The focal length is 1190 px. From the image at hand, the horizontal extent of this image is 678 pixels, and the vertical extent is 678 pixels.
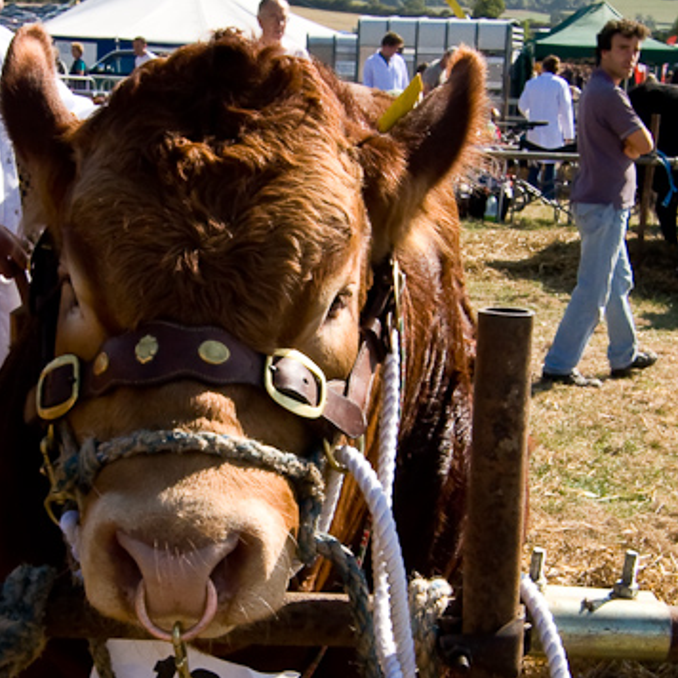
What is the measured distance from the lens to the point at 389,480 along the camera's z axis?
5.73 ft

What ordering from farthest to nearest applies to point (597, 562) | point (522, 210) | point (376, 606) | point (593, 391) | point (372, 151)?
point (522, 210)
point (593, 391)
point (597, 562)
point (372, 151)
point (376, 606)

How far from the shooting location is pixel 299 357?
1.69 metres

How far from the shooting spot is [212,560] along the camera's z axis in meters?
1.37

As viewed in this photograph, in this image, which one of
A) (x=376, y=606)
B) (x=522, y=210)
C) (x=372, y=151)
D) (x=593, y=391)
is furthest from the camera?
(x=522, y=210)

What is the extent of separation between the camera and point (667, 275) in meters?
12.9

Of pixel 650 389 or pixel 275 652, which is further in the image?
pixel 650 389

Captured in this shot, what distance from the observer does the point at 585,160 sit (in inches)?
324

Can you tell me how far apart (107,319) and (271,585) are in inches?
19.9

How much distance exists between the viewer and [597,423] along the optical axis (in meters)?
7.60

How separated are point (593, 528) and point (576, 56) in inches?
1164

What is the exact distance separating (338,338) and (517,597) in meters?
0.50

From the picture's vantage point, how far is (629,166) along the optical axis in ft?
26.7

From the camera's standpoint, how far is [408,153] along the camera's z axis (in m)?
2.16

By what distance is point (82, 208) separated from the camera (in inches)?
70.1

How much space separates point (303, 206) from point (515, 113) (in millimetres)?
28729

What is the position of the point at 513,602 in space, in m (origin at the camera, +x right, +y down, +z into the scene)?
(0.22, 0.34, 1.54)

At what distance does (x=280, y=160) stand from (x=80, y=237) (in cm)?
32

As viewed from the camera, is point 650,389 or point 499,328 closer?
point 499,328

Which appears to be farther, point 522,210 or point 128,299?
point 522,210

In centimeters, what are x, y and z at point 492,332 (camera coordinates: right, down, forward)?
(19, -1, 149)

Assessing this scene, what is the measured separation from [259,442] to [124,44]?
96.7 feet

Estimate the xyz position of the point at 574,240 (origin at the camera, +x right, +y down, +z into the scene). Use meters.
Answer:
(2.68, -1.10, 14.12)
